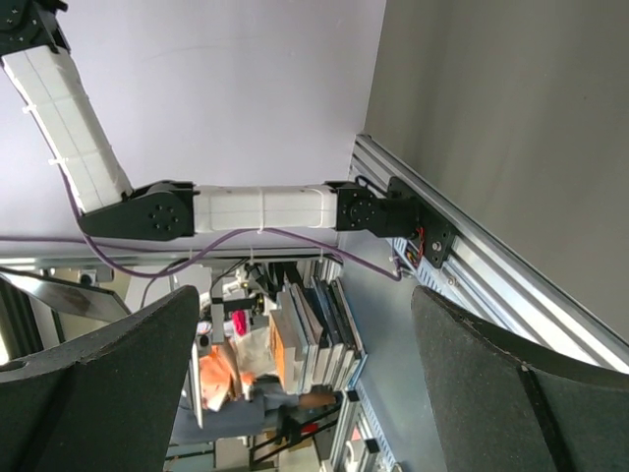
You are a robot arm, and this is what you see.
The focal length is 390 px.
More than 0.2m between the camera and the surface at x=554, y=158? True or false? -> True.
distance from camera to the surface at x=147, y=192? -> 0.468m.
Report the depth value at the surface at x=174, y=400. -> 0.120m.
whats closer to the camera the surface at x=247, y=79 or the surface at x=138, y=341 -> The surface at x=138, y=341.
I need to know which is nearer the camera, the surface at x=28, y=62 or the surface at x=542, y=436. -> The surface at x=542, y=436.
